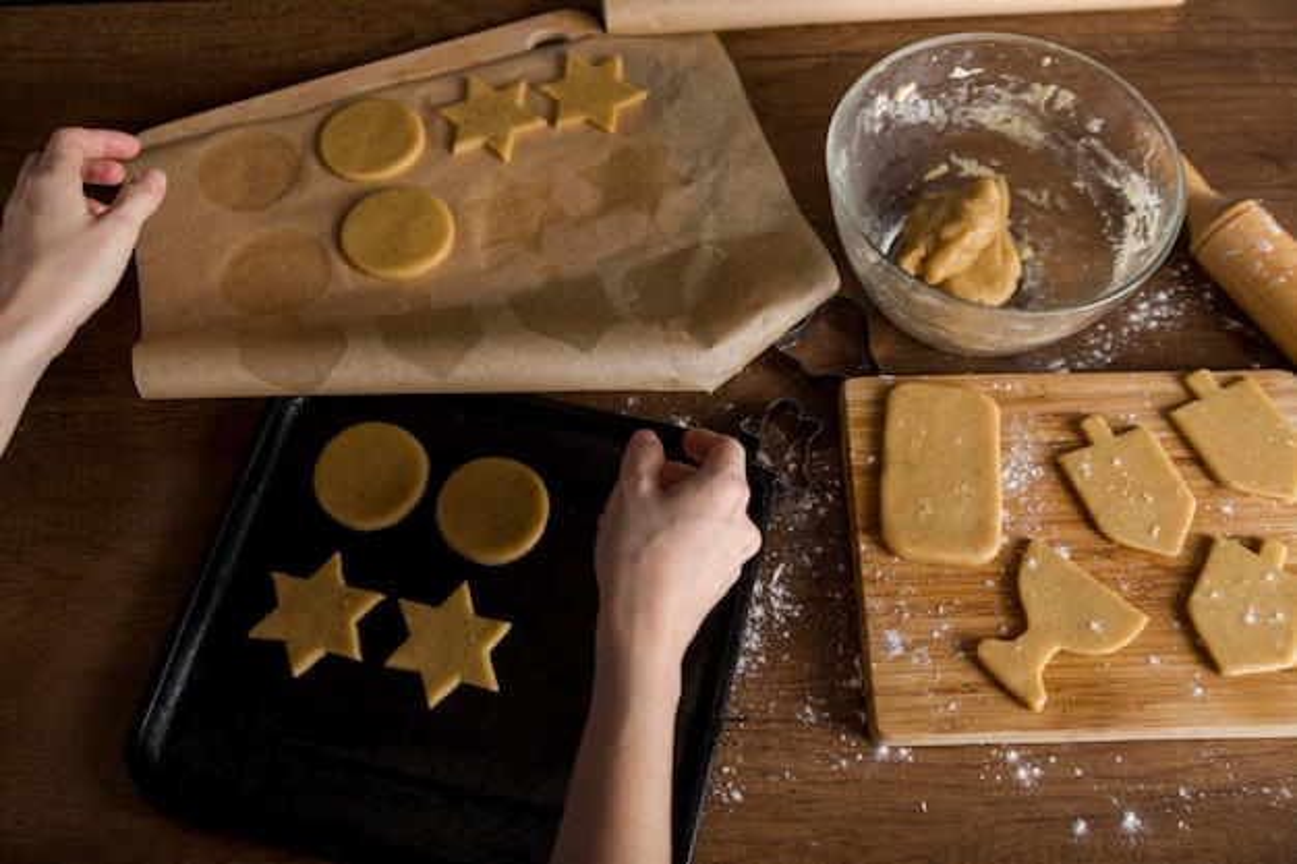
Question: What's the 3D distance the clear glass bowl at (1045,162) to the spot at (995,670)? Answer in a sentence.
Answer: distance from the clear glass bowl at (1045,162) to the spot at (995,670) is roughly 12.6 inches

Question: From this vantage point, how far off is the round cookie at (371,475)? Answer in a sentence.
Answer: The distance between the lens and the round cookie at (371,475) is 30.9 inches.

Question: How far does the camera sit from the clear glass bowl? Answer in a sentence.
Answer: Relative to the camera, the clear glass bowl sits at a depth of 34.4 inches.

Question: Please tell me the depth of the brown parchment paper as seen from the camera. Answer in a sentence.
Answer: The distance from the camera to the brown parchment paper comes out to 32.9 inches.

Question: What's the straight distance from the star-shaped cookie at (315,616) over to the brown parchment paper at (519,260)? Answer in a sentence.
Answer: The distance of the star-shaped cookie at (315,616) from the brown parchment paper at (519,260) is about 9.0 inches.

